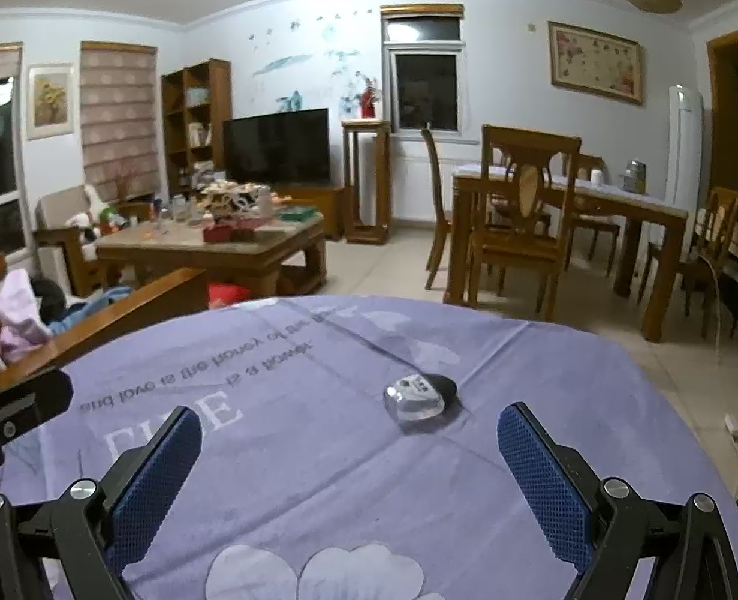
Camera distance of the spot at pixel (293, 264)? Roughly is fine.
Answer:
240 centimeters.
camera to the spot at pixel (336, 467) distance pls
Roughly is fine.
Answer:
21 centimeters.
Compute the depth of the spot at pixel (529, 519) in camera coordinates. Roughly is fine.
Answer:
16 centimeters.
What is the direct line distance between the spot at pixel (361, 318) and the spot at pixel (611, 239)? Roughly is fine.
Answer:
350 centimeters.
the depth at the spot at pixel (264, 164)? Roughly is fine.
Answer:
351 centimeters.
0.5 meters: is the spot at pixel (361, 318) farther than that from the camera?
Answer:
No.
